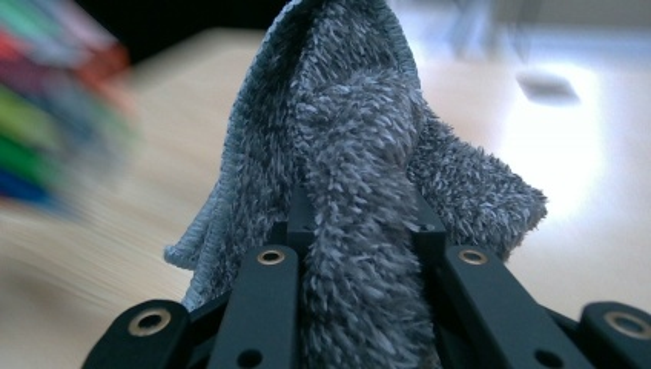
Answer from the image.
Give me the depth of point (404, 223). I'd estimate 7.8 centimeters.
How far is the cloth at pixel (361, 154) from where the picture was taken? I'd say 8.7 centimeters.
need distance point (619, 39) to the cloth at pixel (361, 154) They're about 157.6 centimeters apart.
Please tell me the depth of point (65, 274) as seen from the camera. It's about 24.9 centimeters away.
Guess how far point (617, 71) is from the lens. Point (617, 71) sits about 37.5 centimeters away.
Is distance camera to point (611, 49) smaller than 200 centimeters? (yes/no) yes
